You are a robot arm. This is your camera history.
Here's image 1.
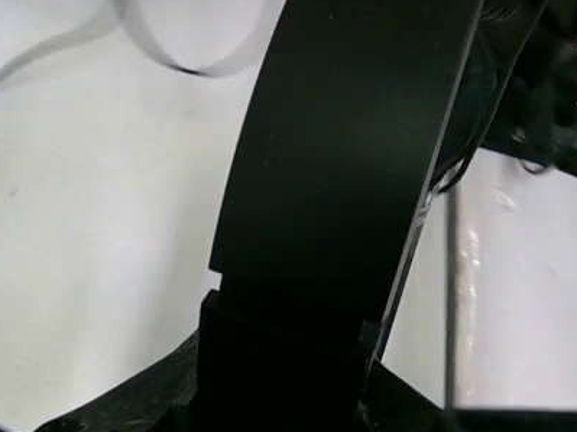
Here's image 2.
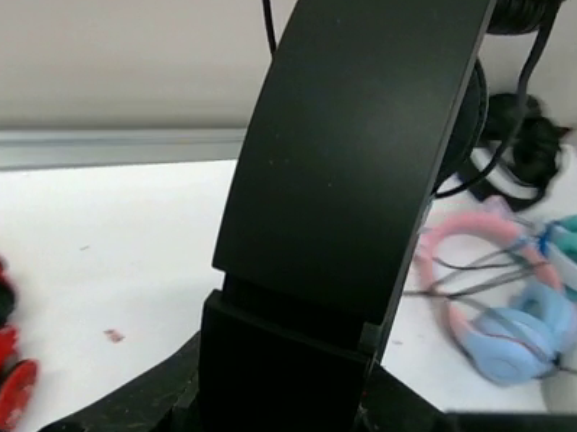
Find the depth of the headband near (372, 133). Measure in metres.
About 0.080 m from the camera.
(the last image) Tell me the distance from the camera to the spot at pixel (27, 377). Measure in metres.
Depth: 0.380 m.
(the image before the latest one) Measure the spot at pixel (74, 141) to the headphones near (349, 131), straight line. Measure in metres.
Close to 0.338 m.
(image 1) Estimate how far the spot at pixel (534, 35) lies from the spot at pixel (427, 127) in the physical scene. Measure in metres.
About 0.425 m, straight-line.
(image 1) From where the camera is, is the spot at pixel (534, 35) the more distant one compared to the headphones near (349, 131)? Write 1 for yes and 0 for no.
1
